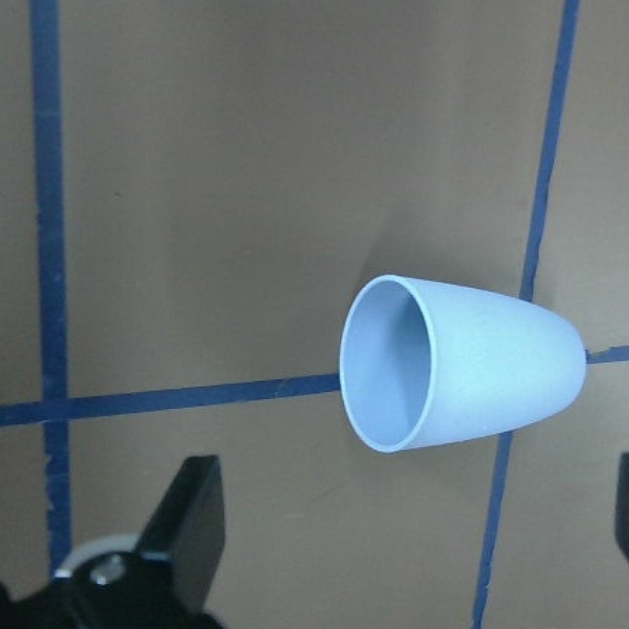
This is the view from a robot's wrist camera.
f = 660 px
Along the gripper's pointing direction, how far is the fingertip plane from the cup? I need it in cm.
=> 10.9 centimeters
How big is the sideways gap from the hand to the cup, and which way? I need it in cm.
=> Right by 1.6 centimeters
